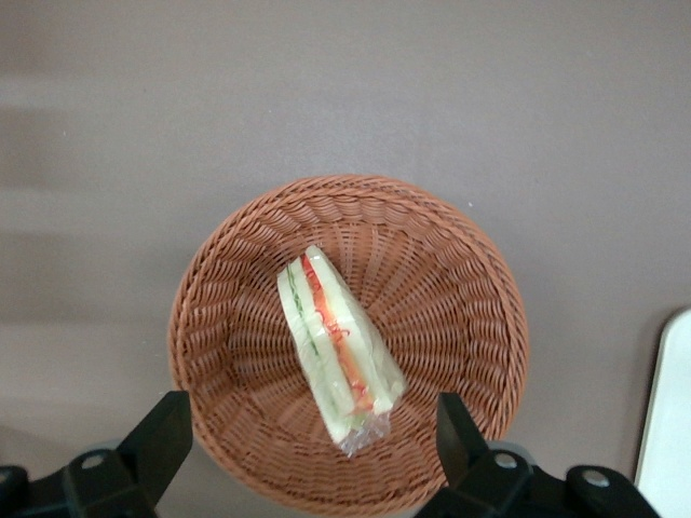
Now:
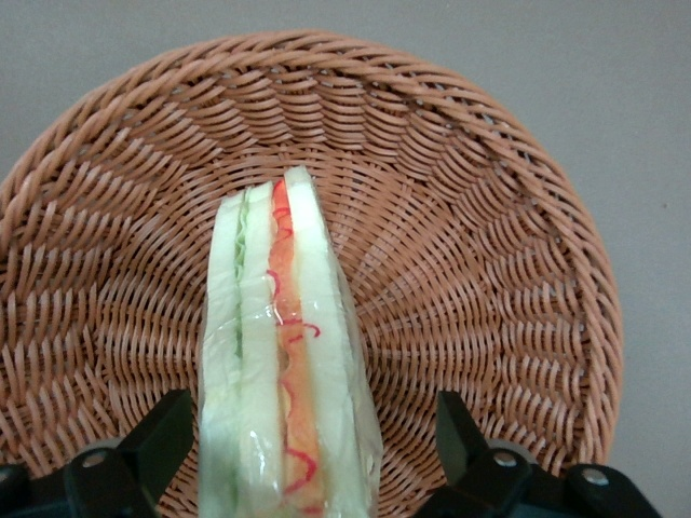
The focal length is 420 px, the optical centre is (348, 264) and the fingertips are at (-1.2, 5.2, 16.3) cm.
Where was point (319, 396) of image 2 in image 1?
[357, 360]
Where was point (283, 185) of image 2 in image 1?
[306, 258]
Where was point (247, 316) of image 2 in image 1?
[314, 336]
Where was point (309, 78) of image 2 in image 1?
[326, 197]
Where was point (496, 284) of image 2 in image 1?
[463, 298]
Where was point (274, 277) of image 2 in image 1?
[320, 312]
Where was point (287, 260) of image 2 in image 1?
[323, 302]
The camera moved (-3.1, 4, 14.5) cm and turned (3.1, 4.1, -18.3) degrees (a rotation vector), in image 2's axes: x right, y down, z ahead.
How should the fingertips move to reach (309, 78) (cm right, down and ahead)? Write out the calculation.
Match in image 1: (326, 197)
Lens distortion: small
Corrected for the turn = (326, 197) rotated by (-3.1, -4.1, 18.3) degrees = (315, 211)
Shift in y = 211 − 78 = 133 px
Pixels from centre = 211 − 264 = -53 px
Depth = (focal length × move down − pixels from centre × move ahead) / shift = (420 × 4 − (-53) × 14.5) / 133 = (1680 − (-768.5)) / 133 = 2448.5 / 133 = 18.4 cm
Right of the camera = (x − centre x) × depth / focal length = (309 − 348) × 18.4 / 420 = -1.7 cm
Down from the camera = (y − centre y) × depth / focal length = (78 − 264) × 18.4 / 420 = -8.1 cm
Offset = (right, down, depth) − fingertips = (-1.7, -8.1, 18.4) − (-1.2, 5.2, 16.3) = (-0.5, -13.3, 2.1) cm
Between the fingers? no
